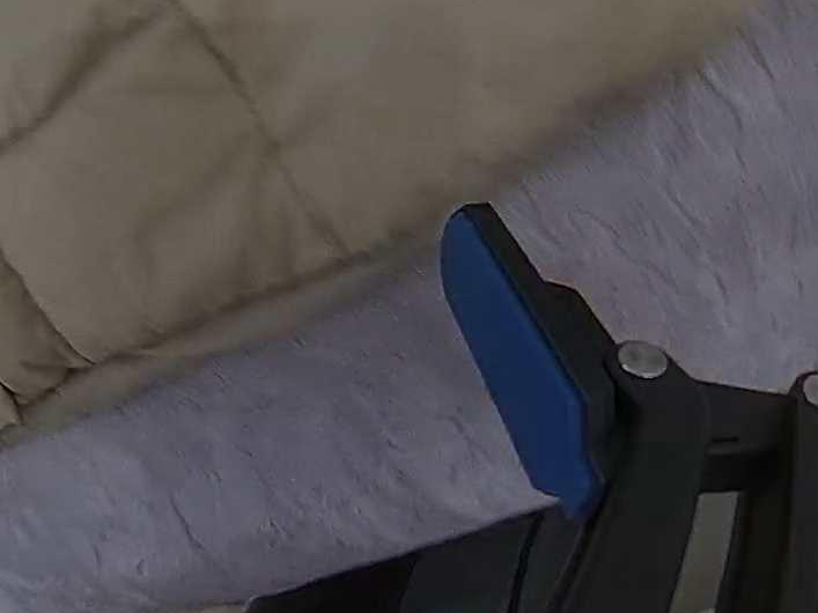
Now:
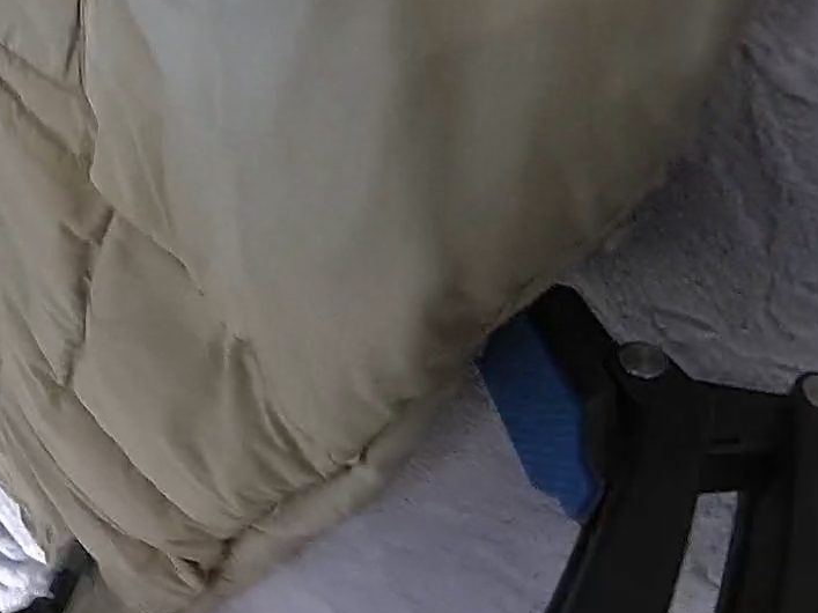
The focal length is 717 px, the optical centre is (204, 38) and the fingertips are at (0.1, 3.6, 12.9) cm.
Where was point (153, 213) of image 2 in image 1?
[235, 23]
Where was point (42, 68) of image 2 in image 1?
out of view
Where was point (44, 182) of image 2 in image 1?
out of view
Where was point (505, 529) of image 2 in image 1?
[390, 375]
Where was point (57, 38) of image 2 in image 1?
out of view
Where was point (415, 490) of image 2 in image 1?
[312, 333]
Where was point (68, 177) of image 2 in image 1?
out of view
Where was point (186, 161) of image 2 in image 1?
out of view
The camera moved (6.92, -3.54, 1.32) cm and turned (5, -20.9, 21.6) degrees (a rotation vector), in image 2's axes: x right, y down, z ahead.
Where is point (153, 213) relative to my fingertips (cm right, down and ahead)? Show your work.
In image 1: (235, 23)
Lens distortion: small
Without the rotation = (235, 23) rotated by (-5, 20.9, -21.6) degrees = (511, 23)
Parallax in x = 511 - 153 = 358 px
Pixels from centre = 511 - 204 = 307 px
Depth = (focal length * move right - pixels from centre * move ahead) / parallax = (717 * 6.92 - 307 * 1.32) / 358 = (4961.64 - 405.24) / 358 = 4556.4 / 358 = 12.7 cm
Right of the camera = (x - centre x) * depth / focal length = (153 - 204) * 12.7 / 717 = -0.9 cm
Down from the camera = (y - centre y) * depth / focal length = (213 - 38) * 12.7 / 717 = 3.1 cm
Offset = (right, down, depth) - fingertips = (-0.9, 3.1, 12.7) - (0.1, 3.6, 12.9) = (-1.0, -0.5, -0.2) cm
Between the fingers? yes
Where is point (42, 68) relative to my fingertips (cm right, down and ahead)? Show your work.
In image 1: out of view, so can't triangulate
Depth by eye: about 15.1 cm
Right of the camera = (x - centre x) * depth / focal length = (42 - 204) * 15.1 / 717 = -3.4 cm
Down from the camera = (y - centre y) * depth / focal length = (68 - 38) * 15.1 / 717 = 0.6 cm
Offset = (right, down, depth) - fingertips = (-3.4, 0.6, 15.1) - (0.1, 3.6, 12.9) = (-3.5, -3.0, 2.2) cm
Between the fingers? no
